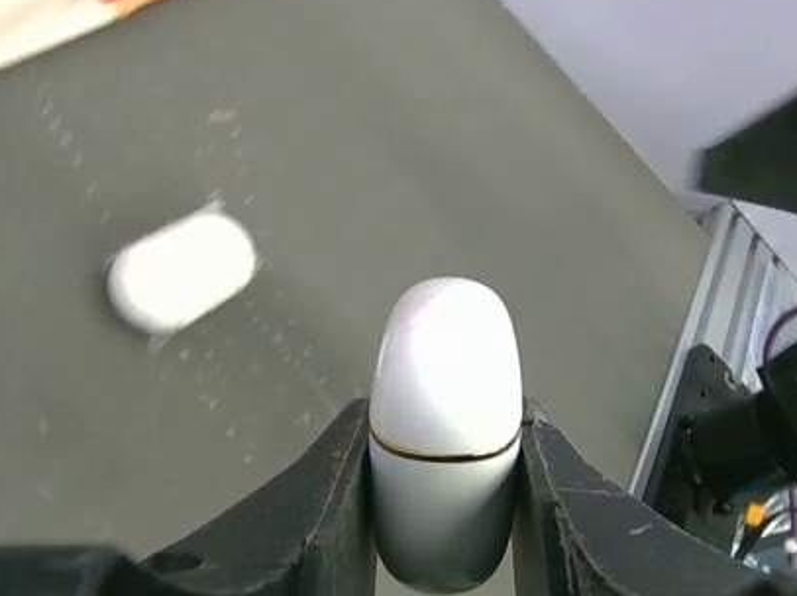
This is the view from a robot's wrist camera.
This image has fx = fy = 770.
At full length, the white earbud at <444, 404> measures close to 5 centimetres.
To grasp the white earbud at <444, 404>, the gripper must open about 2 centimetres.
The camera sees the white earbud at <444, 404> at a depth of 11 centimetres.
